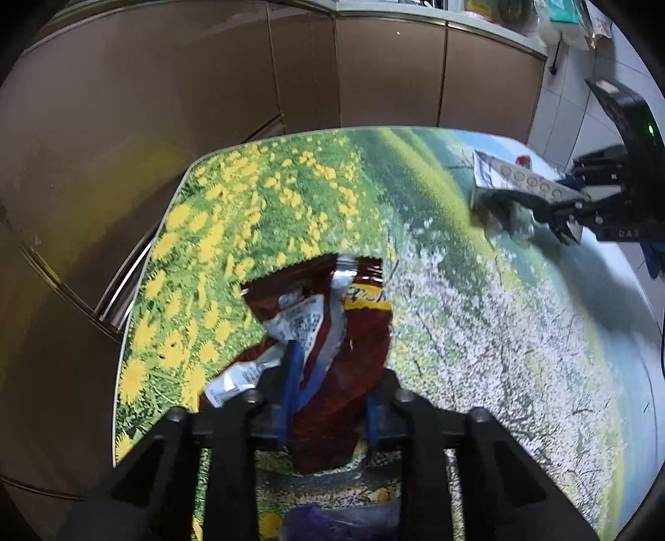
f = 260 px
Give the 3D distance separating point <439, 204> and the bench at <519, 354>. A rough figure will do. approx. 15 cm
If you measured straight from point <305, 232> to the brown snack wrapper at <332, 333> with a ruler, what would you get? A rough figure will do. approx. 11 cm
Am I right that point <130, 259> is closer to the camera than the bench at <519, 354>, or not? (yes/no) no
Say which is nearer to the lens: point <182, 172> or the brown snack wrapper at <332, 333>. the brown snack wrapper at <332, 333>
